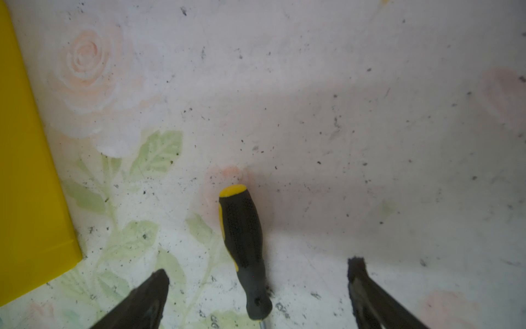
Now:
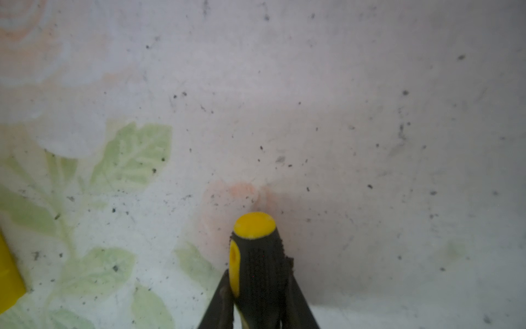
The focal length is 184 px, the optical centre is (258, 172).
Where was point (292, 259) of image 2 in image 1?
[268, 221]
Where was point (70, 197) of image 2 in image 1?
[116, 185]
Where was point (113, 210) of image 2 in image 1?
[144, 193]
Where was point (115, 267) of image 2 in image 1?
[144, 235]
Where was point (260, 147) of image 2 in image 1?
[241, 140]
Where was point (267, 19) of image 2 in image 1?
[241, 58]
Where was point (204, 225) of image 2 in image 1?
[205, 199]
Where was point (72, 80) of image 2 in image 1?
[120, 106]
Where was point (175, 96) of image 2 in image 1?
[185, 111]
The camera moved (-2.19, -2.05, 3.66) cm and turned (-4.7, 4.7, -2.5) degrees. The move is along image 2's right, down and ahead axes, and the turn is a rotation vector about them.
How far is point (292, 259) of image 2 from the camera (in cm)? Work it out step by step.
Same point in image 1: (268, 221)
Lens distortion: small, but non-square pixels can throw off triangulation
Depth: about 9.5 cm
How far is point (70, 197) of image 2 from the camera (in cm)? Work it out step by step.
Same point in image 1: (116, 185)
Lens distortion: small
With the camera's turn undone = (116, 185) rotated by (4.7, -4.7, 2.5) degrees = (90, 163)
Parallax in y = 163 - 197 = -34 px
Pixels from centre = 163 - 172 = -9 px
Depth = (focal length * move down - pixels from centre * move ahead) / parallax = (184 * (-2.05) - (-9) * 3.66) / (-34) = (-377.2 - (-32.94)) / (-34) = -344.26 / (-34) = 10.1 cm
